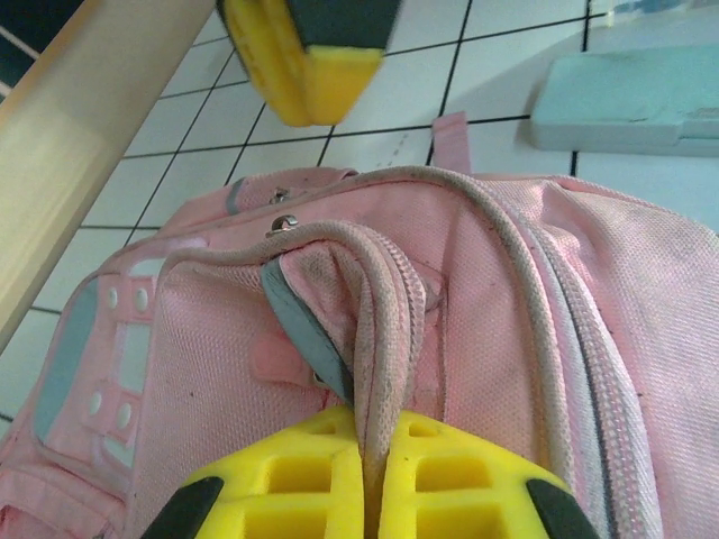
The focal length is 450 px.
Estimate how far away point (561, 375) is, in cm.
8.8
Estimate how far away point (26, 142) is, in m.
0.481
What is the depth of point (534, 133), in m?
0.293
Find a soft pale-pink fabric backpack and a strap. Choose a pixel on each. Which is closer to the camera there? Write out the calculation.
Soft pale-pink fabric backpack: at (533, 311), depth ≈ 9.5 cm
Strap: at (447, 128), depth ≈ 34.3 cm
Compare the depths: 9.5 < 34.3
Closer to the camera: soft pale-pink fabric backpack
